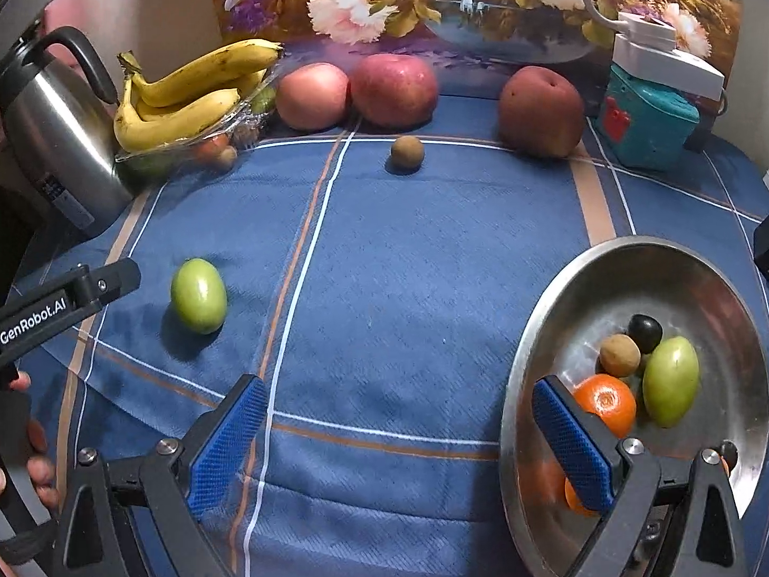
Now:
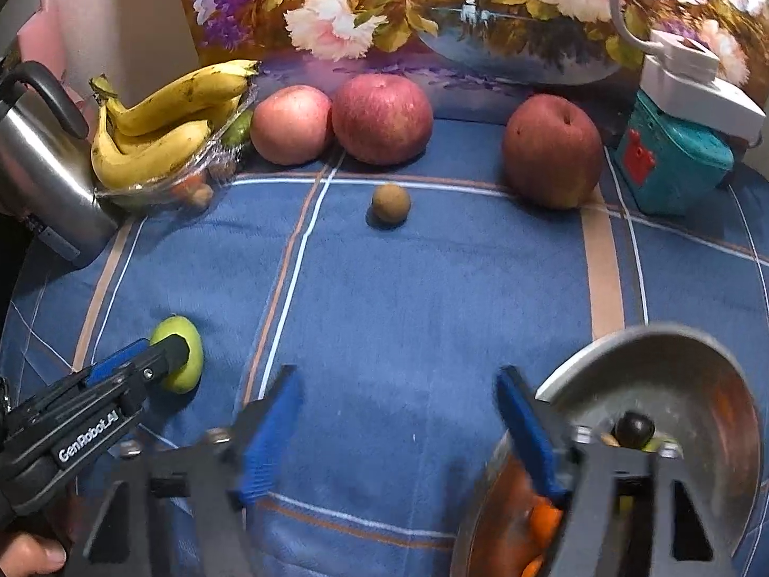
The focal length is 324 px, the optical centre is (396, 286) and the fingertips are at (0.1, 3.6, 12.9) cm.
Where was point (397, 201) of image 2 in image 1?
[414, 148]
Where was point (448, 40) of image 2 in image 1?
[449, 27]
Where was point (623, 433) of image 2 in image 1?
[635, 333]
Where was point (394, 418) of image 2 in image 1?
[423, 325]
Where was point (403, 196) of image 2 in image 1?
[418, 145]
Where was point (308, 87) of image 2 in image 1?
[329, 64]
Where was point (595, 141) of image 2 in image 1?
[577, 100]
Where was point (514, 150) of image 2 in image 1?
[508, 110]
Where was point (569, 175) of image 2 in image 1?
[556, 126]
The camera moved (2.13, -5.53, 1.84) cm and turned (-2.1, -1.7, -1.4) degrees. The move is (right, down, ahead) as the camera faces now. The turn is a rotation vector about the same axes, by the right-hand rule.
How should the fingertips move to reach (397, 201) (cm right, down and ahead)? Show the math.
Same point in image 1: (414, 148)
Lens distortion: too large to triangulate
Depth ≈ 20.0 cm
Right of the camera ≈ 0.0 cm
Down from the camera ≈ -5.4 cm
Offset = (right, down, depth) - fingertips = (0.0, -5.4, 20.0) - (0.1, 3.6, 12.9) = (-0.1, -9.0, 7.1) cm
Between the fingers? no
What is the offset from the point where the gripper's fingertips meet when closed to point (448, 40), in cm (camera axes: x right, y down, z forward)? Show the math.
Same point in image 1: (449, 27)
Lens distortion: too large to triangulate
Depth ≈ 19.8 cm
Right of the camera ≈ 4.0 cm
Down from the camera ≈ -19.3 cm
Offset = (right, down, depth) - fingertips = (4.0, -19.3, 19.8) - (0.1, 3.6, 12.9) = (3.9, -22.9, 6.9) cm
Between the fingers? no
